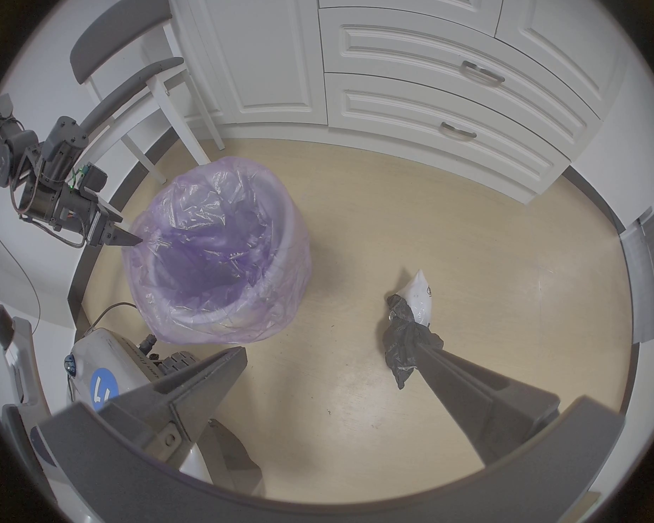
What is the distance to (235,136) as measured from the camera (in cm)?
68.1

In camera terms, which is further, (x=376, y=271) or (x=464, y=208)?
(x=464, y=208)

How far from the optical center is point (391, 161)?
55.7 centimetres

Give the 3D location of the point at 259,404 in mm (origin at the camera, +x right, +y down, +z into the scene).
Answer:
(-149, 316, 329)

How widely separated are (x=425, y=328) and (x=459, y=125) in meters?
0.54

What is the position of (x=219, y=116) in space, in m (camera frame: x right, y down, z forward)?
(-0.452, -0.607, 0.568)

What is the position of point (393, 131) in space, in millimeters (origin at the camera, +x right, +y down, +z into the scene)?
(206, -399, 469)

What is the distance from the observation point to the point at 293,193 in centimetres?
52.8

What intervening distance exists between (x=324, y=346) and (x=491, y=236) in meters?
0.56

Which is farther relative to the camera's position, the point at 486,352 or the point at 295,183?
the point at 295,183

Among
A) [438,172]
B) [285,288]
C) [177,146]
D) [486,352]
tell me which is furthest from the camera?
[177,146]

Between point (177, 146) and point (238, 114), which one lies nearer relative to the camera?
point (238, 114)

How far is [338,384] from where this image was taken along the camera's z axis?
339 mm

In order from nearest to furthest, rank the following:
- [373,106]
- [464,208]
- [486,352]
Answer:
[486,352] < [373,106] < [464,208]

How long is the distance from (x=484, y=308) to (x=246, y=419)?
0.63 meters

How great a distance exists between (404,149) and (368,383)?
67.7cm

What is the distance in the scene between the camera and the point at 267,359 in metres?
0.37

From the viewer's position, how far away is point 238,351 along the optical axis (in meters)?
0.08

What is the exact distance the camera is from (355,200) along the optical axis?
1.654ft

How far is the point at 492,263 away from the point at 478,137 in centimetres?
36.3

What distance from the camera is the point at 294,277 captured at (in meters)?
0.21

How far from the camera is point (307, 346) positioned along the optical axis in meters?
0.37

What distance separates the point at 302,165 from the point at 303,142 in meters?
0.14
